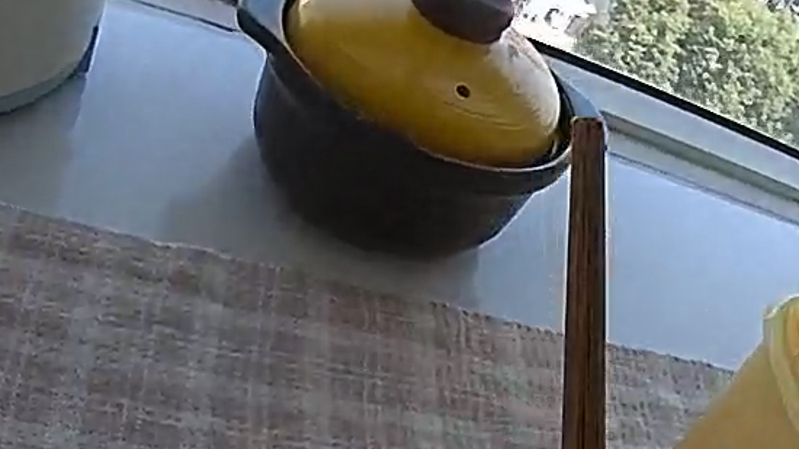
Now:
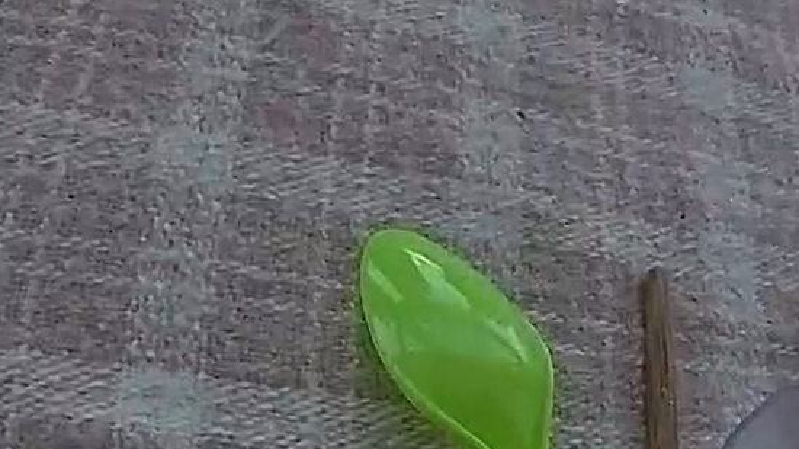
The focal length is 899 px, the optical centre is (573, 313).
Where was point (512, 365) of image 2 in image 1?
out of view
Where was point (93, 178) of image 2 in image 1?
out of view
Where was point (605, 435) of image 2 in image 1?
out of view
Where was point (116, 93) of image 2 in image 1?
out of view
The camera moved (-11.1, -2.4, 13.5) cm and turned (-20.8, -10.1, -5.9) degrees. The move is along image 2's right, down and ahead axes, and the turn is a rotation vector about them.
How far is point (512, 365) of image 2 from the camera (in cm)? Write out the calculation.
Same point in image 1: out of view, so can't triangulate
Depth by eye ≈ 13.1 cm
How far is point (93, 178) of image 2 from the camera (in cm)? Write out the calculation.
Same point in image 1: out of view, so can't triangulate
Depth by eye ≈ 12.1 cm
